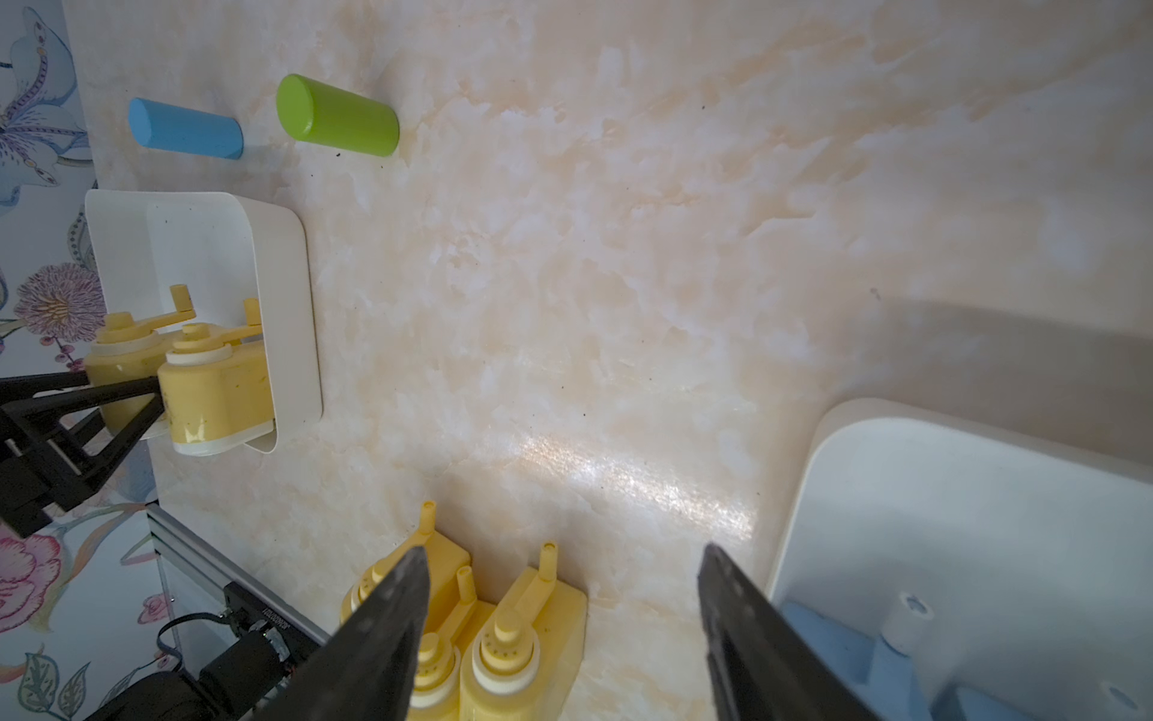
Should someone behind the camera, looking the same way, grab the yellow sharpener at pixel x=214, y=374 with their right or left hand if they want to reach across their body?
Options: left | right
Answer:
right
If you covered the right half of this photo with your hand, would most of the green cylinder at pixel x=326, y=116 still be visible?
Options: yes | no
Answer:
yes
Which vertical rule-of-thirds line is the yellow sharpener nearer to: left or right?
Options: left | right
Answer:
left
